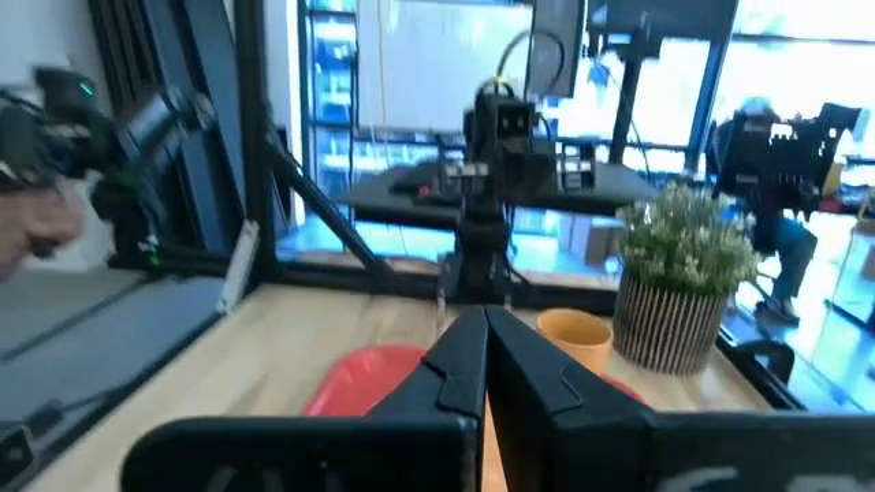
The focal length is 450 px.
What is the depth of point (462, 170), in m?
0.49
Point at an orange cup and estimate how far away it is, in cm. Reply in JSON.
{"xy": [572, 328], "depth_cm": 48.6}
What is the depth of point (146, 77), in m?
2.40
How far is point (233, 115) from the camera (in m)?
2.82
